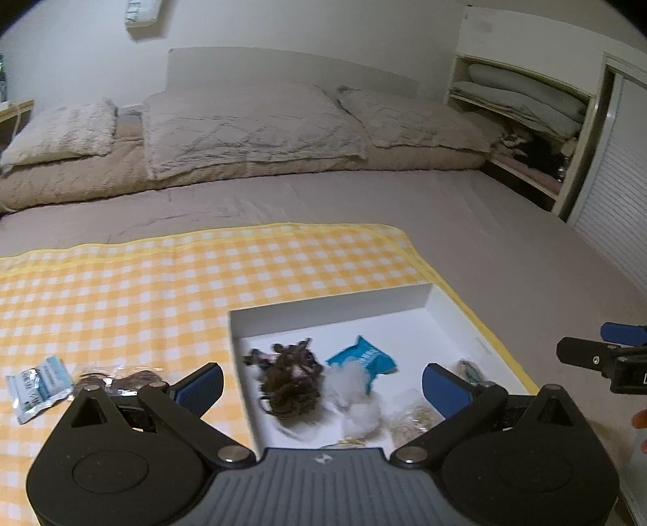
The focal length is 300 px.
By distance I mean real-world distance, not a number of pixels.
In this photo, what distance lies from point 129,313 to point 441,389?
42.0 cm

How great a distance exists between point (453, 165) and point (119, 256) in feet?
4.124

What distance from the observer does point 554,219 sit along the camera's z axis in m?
0.954

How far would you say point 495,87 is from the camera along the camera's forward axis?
1.049 metres

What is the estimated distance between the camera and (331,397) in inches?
11.56

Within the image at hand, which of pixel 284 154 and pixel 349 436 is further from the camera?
pixel 284 154

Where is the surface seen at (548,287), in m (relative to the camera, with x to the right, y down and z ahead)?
(0.550, -0.024, 0.595)

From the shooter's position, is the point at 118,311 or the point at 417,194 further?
the point at 417,194

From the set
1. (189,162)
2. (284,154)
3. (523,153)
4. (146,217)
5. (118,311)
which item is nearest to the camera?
(118,311)

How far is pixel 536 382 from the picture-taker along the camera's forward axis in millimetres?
376

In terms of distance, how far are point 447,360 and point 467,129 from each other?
121.6 cm

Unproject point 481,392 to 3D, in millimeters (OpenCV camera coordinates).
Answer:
(55, 34, 92)

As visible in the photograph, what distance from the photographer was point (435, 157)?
3.525 feet

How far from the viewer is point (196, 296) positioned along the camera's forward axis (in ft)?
1.389

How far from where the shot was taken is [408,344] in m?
0.412

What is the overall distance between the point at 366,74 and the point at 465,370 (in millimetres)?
1308

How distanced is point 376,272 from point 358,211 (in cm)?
24.5

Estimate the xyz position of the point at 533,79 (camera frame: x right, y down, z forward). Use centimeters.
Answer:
(96.0, -99.6, 85.5)

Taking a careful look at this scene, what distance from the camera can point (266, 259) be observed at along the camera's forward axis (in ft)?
1.671

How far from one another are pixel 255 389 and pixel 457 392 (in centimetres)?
26.2

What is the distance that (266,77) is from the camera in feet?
3.061

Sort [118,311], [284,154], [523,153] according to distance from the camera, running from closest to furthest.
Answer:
[118,311], [284,154], [523,153]

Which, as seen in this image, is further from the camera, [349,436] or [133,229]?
[133,229]
